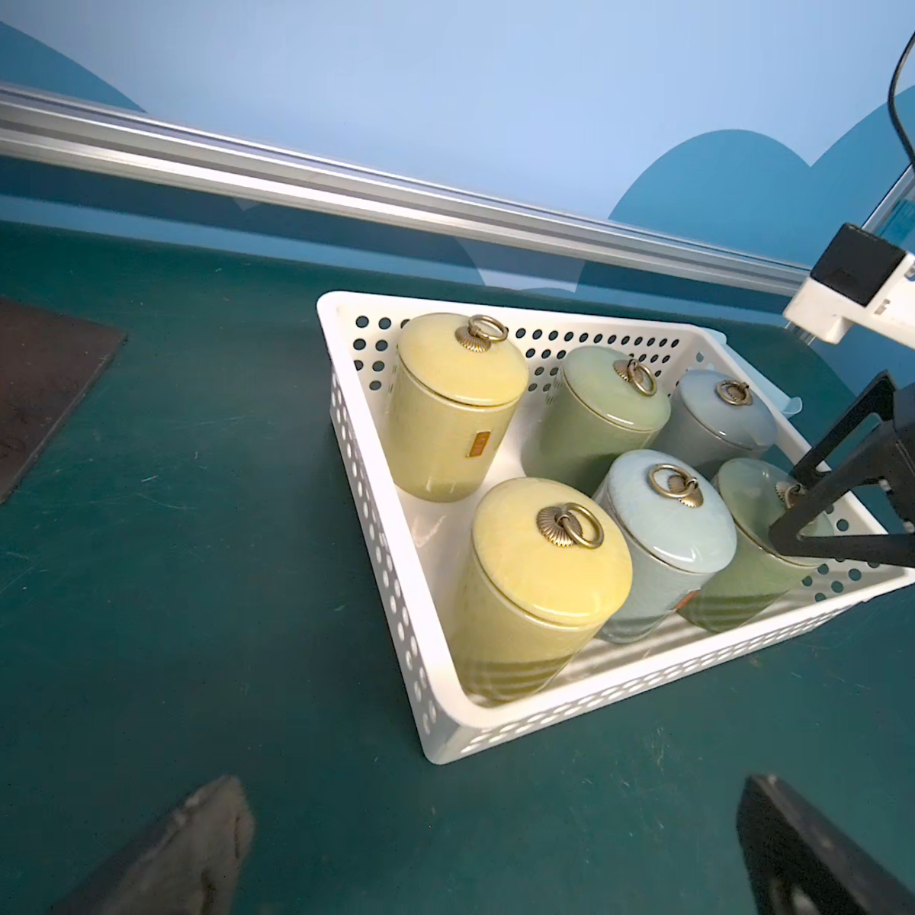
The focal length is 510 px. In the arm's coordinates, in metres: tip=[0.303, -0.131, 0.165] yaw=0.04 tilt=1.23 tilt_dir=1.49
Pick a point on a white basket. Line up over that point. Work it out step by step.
White basket: pixel (437, 535)
Going straight down, the gripper lands at: (374, 900)
Offset right in the picture ~ 0.012 m
Offset up in the picture ~ 0.169 m
Picture right, in the arm's axes = (cos(yaw), sin(yaw)) = (cos(0.04), sin(0.04)) = (0.999, 0.040)
Picture up, in the arm's axes = (-sin(yaw), cos(yaw)) = (-0.040, 0.999)
Move = offset right * picture right + offset up * picture up = 0.012 * (0.999, 0.040) + 0.169 * (-0.040, 0.999) = (0.005, 0.169) m
New position = tip + move = (0.303, -0.131) + (0.005, 0.169) = (0.308, 0.038) m
Length of the move = sqrt(0.005**2 + 0.169**2) = 0.169 m
Lined up before the move (within 0.02 m)? 0.169 >= 0.02, so no
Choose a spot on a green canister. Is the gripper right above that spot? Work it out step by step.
Green canister: pixel (605, 417)
Going straight down, the gripper lands at: (374, 900)
Offset right in the picture ~ 0.096 m
Offset up in the picture ~ 0.218 m
Picture right, in the arm's axes = (cos(yaw), sin(yaw)) = (cos(0.04), sin(0.04)) = (0.999, 0.040)
Picture up, in the arm's axes = (-sin(yaw), cos(yaw)) = (-0.040, 0.999)
Move = offset right * picture right + offset up * picture up = 0.096 * (0.999, 0.040) + 0.218 * (-0.040, 0.999) = (0.087, 0.222) m
New position = tip + move = (0.303, -0.131) + (0.087, 0.222) = (0.390, 0.091) m
Length of the move = sqrt(0.087**2 + 0.222**2) = 0.238 m
Lined up (within 0.02 m)? 0.238 >= 0.02, so no
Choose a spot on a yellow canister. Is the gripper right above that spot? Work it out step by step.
Yellow canister: pixel (462, 373)
Going straight down, the gripper lands at: (374, 900)
Offset right in the picture ~ 0.003 m
Offset up in the picture ~ 0.208 m
Picture right, in the arm's axes = (cos(yaw), sin(yaw)) = (cos(0.04), sin(0.04)) = (0.999, 0.040)
Picture up, in the arm's axes = (-sin(yaw), cos(yaw)) = (-0.040, 0.999)
Move = offset right * picture right + offset up * picture up = 0.003 * (0.999, 0.040) + 0.208 * (-0.040, 0.999) = (-0.005, 0.208) m
New position = tip + move = (0.303, -0.131) + (-0.005, 0.208) = (0.298, 0.077) m
Length of the move = sqrt((-0.005)**2 + 0.208**2) = 0.208 m
Lined up (within 0.02 m)? 0.208 >= 0.02, so no
